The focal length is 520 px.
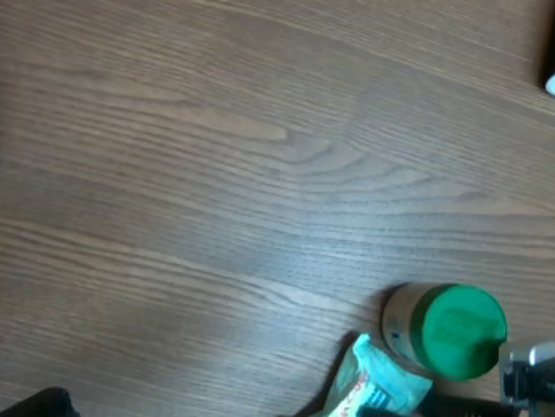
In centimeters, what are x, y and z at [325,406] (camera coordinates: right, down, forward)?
(3.7, 15.2, 39.2)

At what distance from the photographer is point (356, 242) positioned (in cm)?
43.2

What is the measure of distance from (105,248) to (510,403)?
1.000ft

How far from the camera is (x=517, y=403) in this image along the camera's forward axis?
12.01 inches

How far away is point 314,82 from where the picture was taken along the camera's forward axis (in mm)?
444

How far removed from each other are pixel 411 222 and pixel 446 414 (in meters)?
0.158

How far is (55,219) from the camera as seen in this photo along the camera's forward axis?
40.4cm

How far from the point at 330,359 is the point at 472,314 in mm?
124

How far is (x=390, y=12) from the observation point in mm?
462

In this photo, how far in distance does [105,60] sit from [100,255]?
0.492 feet

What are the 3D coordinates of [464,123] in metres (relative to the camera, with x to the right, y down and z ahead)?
(0.168, -0.077, 0.459)

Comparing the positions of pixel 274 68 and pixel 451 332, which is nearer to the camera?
pixel 451 332

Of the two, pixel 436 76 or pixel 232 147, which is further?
pixel 436 76

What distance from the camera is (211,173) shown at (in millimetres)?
423

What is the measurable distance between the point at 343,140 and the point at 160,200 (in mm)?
156

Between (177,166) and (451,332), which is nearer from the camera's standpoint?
(451,332)

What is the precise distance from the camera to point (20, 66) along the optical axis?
1.361 ft

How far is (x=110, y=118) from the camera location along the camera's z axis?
1.373 ft

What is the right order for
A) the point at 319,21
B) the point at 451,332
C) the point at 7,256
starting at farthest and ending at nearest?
1. the point at 319,21
2. the point at 7,256
3. the point at 451,332

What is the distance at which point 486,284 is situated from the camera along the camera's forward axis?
1.452ft

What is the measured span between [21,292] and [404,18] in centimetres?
38.2

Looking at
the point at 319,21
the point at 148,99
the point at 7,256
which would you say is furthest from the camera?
the point at 319,21

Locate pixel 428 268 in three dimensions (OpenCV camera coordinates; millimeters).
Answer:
(131, 51, 437)
